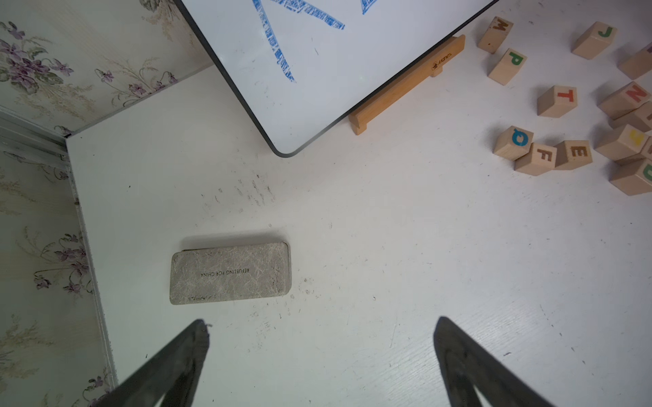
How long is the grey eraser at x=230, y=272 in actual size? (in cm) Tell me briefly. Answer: Measured along its longest side, the grey eraser at x=230, y=272 is about 16.6 cm.
